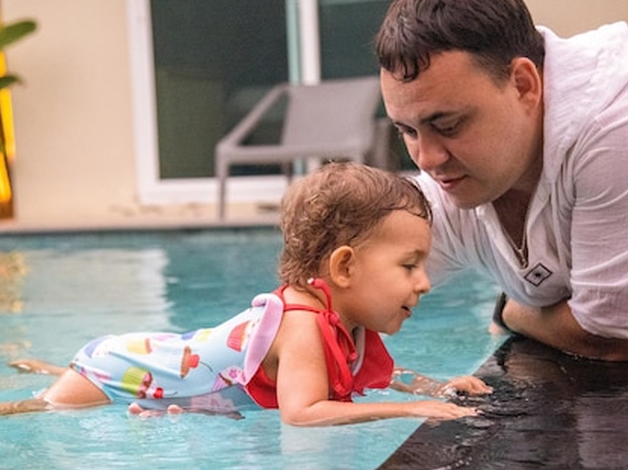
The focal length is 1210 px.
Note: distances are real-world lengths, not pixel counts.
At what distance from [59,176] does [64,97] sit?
2.46 ft

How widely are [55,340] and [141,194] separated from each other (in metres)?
6.78

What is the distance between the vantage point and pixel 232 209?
435 inches

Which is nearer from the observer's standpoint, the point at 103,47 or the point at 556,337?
the point at 556,337

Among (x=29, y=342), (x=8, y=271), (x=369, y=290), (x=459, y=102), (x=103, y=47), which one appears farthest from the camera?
(x=103, y=47)

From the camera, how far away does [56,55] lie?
37.3ft

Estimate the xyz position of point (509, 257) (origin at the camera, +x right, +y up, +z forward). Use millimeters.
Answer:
(452, -53, 2828)

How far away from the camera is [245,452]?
251 centimetres

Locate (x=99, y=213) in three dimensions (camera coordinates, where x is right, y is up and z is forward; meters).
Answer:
(-2.05, 0.20, 11.49)

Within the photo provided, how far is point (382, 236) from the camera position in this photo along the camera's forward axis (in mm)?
2777

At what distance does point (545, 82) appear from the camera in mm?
2503

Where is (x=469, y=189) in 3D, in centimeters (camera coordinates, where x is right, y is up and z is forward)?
(33, 9, 255)

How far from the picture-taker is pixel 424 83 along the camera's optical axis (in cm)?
236

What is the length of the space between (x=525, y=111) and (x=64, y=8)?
9500 mm

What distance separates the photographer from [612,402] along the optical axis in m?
2.42

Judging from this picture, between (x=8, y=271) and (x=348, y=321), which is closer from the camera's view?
(x=348, y=321)

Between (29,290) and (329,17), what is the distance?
208 inches

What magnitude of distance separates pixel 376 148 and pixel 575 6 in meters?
1.98

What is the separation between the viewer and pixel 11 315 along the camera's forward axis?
17.9 feet

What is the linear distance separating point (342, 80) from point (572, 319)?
7.72 m

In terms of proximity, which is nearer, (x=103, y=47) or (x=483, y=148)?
(x=483, y=148)

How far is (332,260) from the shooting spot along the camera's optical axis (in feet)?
9.14

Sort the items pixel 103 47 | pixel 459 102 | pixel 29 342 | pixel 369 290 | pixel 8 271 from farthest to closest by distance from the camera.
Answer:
pixel 103 47 → pixel 8 271 → pixel 29 342 → pixel 369 290 → pixel 459 102
